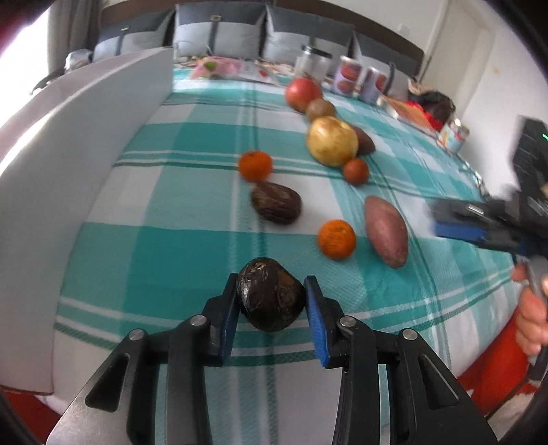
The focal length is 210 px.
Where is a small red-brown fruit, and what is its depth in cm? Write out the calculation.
Pixel: (355, 171)
Opposite edges: (349, 159), (362, 185)
Size in pixels = √((362 - 349)² + (185 - 159)²) = 29 px
True size ≈ 3.2 cm
Depth = focal length × true size / size in pixels = 210 × 3.2 / 29 = 23.2 cm
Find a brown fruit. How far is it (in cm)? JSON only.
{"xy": [364, 139], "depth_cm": 25.4}
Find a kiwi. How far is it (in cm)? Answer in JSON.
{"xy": [319, 109], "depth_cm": 28.4}
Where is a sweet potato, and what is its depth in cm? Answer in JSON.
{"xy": [386, 231], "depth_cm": 15.8}
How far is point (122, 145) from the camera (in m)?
0.195
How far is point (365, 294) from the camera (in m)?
0.150
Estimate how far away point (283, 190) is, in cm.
17.3
